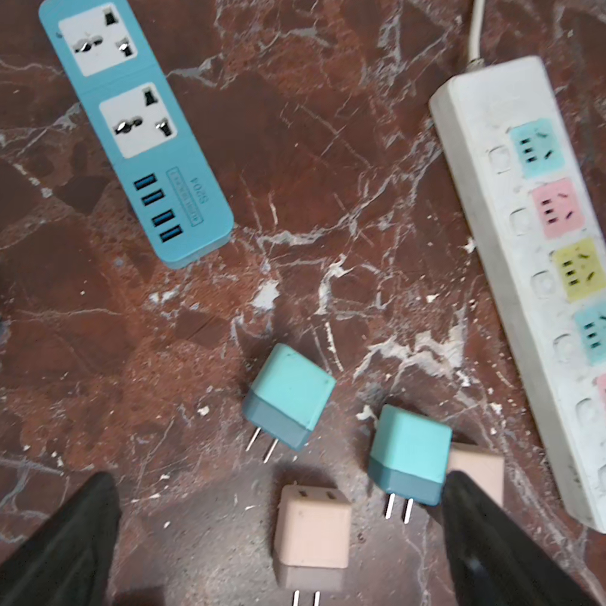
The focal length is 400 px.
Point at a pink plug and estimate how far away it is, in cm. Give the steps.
Position in the image: (311, 530)
Edges: (274, 547), (348, 553)
Span in the image = sqrt((348 - 274)^2 + (553 - 547)^2) = 74 px
Physical span ≈ 4.3 cm
Depth = focal length * physical span / span in the image = 400 * 4.3 / 74 = 23.2 cm
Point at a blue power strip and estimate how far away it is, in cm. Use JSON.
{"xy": [137, 120], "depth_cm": 23.6}
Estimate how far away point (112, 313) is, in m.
0.25
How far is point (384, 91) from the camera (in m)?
0.30
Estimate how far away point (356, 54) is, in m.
0.30
